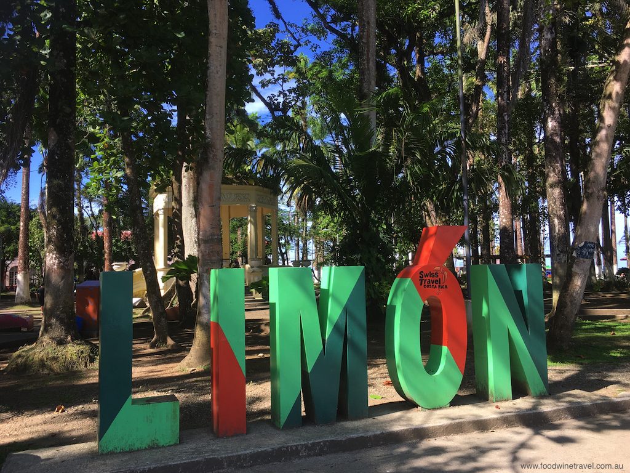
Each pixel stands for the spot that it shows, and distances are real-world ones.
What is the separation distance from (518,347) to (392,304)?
1.57 metres

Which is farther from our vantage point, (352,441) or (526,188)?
(526,188)

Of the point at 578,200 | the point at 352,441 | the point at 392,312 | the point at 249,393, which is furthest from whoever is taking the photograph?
the point at 578,200

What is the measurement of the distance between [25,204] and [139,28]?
736 inches

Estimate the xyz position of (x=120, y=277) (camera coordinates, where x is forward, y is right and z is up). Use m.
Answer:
(4.20, -1.65, -0.35)

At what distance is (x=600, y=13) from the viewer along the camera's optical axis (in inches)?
621

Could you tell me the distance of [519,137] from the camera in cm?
2114

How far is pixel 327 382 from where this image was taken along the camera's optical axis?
477 centimetres

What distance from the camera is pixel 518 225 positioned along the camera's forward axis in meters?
38.5

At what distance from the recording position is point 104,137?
10.7 meters

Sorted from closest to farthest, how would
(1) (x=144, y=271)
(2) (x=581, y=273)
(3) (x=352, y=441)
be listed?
(3) (x=352, y=441) < (2) (x=581, y=273) < (1) (x=144, y=271)

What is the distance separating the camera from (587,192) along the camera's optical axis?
7523mm

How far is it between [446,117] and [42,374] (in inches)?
653

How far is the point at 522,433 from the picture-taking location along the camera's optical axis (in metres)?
4.78

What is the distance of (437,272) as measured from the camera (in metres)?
5.35

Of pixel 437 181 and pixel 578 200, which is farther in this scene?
pixel 578 200

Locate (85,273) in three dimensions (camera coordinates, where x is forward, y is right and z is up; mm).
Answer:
(22828, -10555, -1714)

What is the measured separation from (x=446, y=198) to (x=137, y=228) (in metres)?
6.51

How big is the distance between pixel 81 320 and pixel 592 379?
403 inches

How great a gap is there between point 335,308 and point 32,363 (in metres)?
5.27

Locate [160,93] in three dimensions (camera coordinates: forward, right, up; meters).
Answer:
(8.73, -2.73, 2.52)

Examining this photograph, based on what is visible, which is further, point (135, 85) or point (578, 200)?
point (578, 200)

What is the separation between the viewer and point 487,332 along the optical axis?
5441mm
